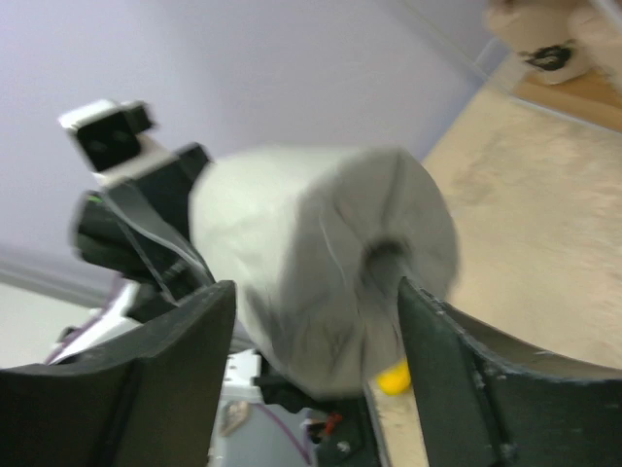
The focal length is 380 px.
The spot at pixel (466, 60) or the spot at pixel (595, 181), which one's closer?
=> spot at pixel (595, 181)
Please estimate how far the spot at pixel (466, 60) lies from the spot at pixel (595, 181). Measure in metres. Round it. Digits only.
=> 0.33
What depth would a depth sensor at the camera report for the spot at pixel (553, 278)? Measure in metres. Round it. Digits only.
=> 0.39
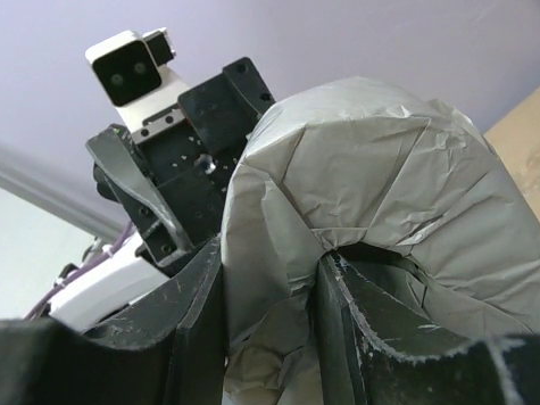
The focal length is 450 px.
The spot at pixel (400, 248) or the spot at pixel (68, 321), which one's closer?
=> spot at pixel (400, 248)
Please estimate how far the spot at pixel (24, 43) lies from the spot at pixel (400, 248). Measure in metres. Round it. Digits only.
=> 0.72
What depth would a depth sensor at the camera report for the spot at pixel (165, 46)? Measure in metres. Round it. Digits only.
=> 0.33
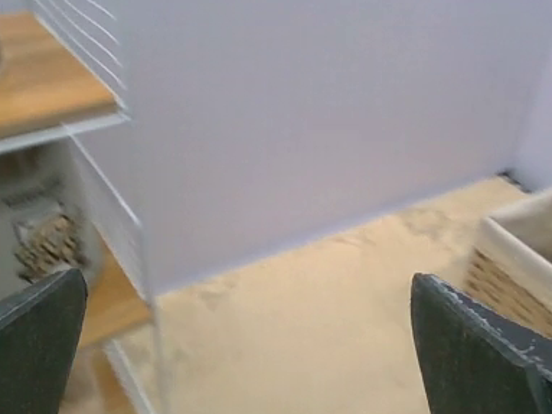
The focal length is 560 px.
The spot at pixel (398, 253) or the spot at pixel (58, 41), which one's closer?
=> spot at pixel (58, 41)
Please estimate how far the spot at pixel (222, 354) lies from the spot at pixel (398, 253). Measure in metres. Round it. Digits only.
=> 0.31
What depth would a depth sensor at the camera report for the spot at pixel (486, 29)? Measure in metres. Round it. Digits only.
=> 0.82
